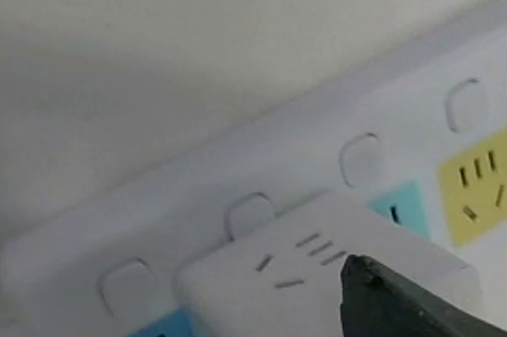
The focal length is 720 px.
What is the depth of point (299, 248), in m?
0.199
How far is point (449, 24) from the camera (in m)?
0.256
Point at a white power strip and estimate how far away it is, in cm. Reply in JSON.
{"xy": [451, 132], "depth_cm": 23.5}
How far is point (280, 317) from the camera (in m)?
0.176
